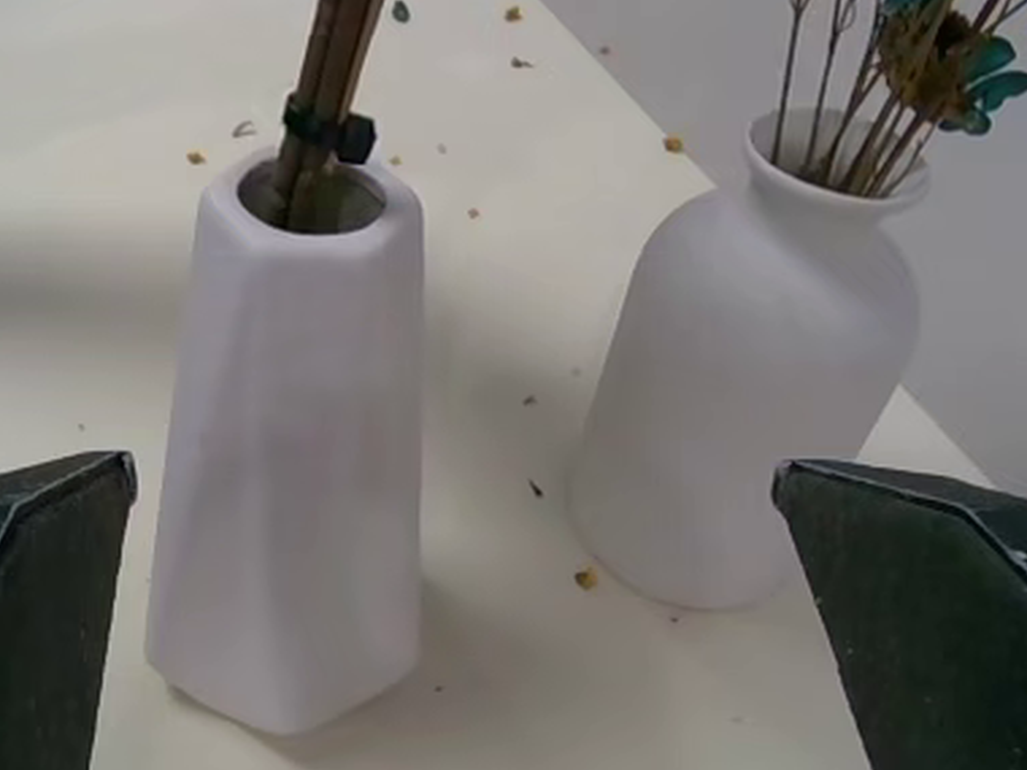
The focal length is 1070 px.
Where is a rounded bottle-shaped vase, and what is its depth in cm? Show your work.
Position in the image: (744, 395)
Edge pixels: (628, 286), (876, 420)
Size in the image = sqrt((876 - 628)^2 + (420 - 286)^2) = 282 px
Physical size ≈ 7.7 cm
Depth = focal length * physical size / size in the image = 1070 * 7.7 / 282 = 29.2 cm
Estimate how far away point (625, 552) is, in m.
0.326
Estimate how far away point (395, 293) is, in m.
0.215
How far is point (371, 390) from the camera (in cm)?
22.6
